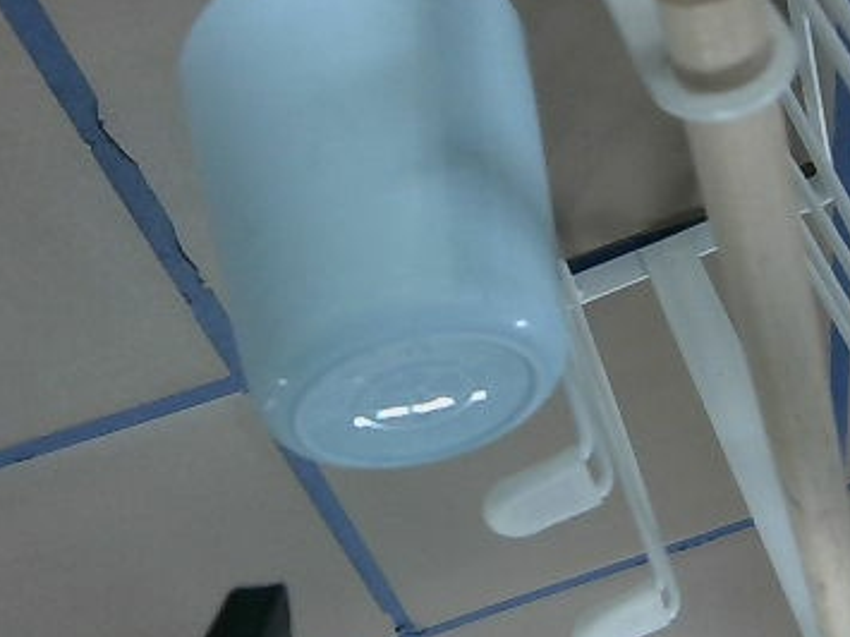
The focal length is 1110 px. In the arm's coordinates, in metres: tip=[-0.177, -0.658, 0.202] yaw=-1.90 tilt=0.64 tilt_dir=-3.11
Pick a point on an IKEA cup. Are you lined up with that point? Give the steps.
IKEA cup: pixel (357, 77)
Spot straight below the gripper: (536, 368)
Offset right in the picture: about -0.020 m
Offset up in the picture: about 0.043 m
Picture right, in the arm's axes = (cos(yaw), sin(yaw)) = (cos(-1.90), sin(-1.90)) = (-0.323, -0.946)
Picture up, in the arm's axes = (-sin(yaw), cos(yaw)) = (0.946, -0.323)
Move = offset right * picture right + offset up * picture up = -0.020 * (-0.323, -0.946) + 0.043 * (0.946, -0.323) = (0.047, 0.005) m
Target = tip + move = (-0.177, -0.658) + (0.047, 0.005) = (-0.130, -0.653) m
Distance to move = sqrt(0.047^2 + 0.005^2) = 0.047 m
Lined up (within 0.02 m)? 0.047 >= 0.02, so no
